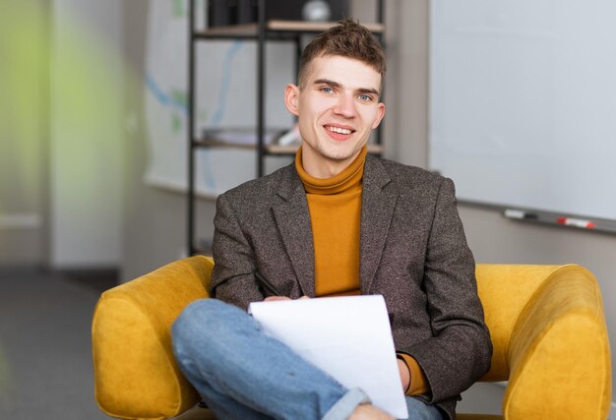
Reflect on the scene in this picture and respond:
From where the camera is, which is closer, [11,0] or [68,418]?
[68,418]

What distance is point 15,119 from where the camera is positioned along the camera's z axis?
7141 millimetres

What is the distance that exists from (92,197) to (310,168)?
502 cm

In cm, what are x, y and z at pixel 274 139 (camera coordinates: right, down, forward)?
(-13, -27, 382)

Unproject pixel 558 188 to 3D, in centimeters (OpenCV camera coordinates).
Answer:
(71, -6, 290)

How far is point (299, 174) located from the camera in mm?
2242

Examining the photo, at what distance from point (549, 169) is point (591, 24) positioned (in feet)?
1.44

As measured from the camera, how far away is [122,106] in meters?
6.77

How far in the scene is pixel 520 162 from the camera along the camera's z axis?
3.04 metres

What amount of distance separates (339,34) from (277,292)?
56 cm

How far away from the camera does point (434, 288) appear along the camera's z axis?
2072 mm

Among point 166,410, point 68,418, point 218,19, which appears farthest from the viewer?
point 218,19

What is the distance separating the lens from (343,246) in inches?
86.2

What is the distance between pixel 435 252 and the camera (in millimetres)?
2094

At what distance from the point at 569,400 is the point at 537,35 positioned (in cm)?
148

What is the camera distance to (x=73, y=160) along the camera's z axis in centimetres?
699

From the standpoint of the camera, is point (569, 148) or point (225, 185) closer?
point (569, 148)

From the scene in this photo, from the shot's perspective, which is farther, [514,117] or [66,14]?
[66,14]

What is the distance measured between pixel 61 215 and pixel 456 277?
5355 millimetres

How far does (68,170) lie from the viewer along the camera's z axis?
698cm

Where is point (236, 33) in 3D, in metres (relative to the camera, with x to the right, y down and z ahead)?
(-0.29, -0.71, 4.11)

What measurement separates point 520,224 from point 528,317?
111cm

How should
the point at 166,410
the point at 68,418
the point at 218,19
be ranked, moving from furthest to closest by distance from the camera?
1. the point at 218,19
2. the point at 68,418
3. the point at 166,410
